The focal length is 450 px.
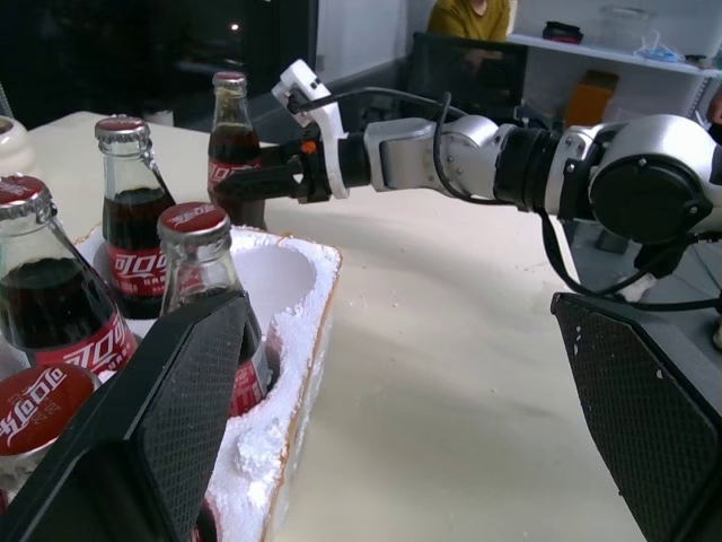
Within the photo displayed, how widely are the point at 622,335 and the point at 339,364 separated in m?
0.292

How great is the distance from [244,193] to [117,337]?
20.4 cm

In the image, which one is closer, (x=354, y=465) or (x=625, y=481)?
(x=625, y=481)

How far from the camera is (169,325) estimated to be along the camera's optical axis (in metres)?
0.077

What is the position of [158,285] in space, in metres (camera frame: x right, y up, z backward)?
(-0.127, -0.008, -0.279)

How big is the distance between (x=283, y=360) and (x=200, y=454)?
157 mm

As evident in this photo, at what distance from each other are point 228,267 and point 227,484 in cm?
8.9

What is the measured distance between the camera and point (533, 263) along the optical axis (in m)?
0.507

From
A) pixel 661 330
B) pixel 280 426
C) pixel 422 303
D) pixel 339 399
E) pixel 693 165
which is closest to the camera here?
pixel 661 330

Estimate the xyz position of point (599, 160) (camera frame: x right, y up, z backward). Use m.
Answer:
(0.163, 0.077, -0.304)

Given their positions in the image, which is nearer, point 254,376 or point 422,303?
point 254,376

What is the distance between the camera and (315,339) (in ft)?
0.795

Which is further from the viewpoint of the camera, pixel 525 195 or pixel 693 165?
pixel 525 195

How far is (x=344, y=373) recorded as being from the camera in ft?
1.140

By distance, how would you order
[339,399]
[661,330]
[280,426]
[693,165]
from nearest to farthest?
[661,330]
[280,426]
[693,165]
[339,399]

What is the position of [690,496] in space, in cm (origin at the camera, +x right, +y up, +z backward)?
(4.6, -3.1, -6.2)

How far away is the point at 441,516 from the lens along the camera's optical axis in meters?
0.266

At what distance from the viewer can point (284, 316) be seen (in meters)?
0.254

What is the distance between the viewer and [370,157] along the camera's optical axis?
0.377 metres

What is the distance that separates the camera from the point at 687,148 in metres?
0.269

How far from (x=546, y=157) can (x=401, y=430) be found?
0.220 metres

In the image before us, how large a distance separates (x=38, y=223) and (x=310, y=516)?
208 mm

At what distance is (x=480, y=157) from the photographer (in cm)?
34.2
